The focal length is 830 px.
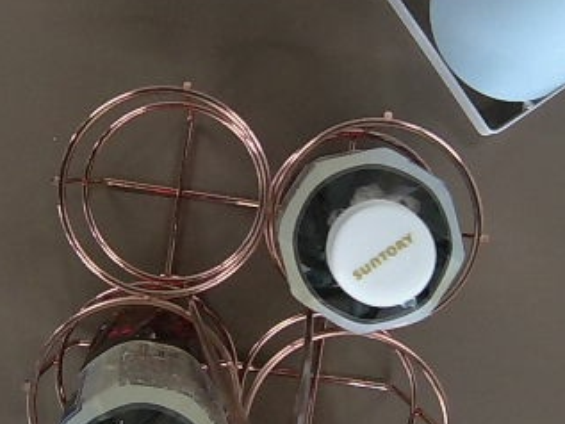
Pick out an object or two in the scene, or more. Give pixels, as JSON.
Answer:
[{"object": "rose-gold wire basket", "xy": [188, 187]}]

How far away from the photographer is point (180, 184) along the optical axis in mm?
449

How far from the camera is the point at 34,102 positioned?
44.5cm

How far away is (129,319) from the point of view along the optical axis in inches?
15.60

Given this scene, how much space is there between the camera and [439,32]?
370 millimetres

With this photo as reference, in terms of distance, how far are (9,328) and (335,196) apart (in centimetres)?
24.7

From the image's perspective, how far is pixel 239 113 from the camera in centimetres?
45.2

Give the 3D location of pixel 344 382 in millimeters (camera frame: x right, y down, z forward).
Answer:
(34, 93, 457)

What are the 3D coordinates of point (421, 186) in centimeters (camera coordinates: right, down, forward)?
(4.6, -0.9, 27.7)

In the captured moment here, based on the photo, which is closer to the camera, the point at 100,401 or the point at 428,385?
the point at 100,401

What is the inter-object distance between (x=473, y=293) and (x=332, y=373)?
8.9 centimetres

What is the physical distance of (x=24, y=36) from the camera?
17.47 inches

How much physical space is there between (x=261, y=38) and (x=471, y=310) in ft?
0.621

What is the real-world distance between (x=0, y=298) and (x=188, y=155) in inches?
5.04

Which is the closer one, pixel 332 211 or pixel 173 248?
pixel 332 211

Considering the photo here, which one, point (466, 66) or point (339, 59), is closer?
point (466, 66)

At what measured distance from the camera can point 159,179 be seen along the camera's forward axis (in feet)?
1.478

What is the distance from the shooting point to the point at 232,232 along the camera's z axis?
0.454 meters
